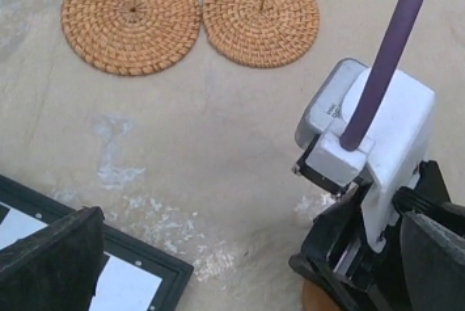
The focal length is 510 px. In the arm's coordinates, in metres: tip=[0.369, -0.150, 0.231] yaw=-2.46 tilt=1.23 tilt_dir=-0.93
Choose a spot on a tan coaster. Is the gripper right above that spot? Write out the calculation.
Tan coaster: at (130, 11)
Going straight down, the gripper lands at: (223, 295)
Offset right in the picture ≈ -0.083 m
Offset up in the picture ≈ 0.214 m
Picture right, in the arm's axes = (cos(yaw), sin(yaw)) = (cos(-2.46), sin(-2.46)) = (-0.777, -0.630)
Picture up, in the arm's axes = (-sin(yaw), cos(yaw)) = (0.630, -0.777)
Move = offset right × picture right + offset up × picture up = -0.083 × (-0.777, -0.630) + 0.214 × (0.630, -0.777) = (0.199, -0.114) m
Target = tip + move = (0.369, -0.150) + (0.199, -0.114) = (0.568, -0.264) m
Length of the move = √(0.199² + (-0.114)²) = 0.229 m
Lined up (within 0.02 m)? 0.229 ≥ 0.02, so no
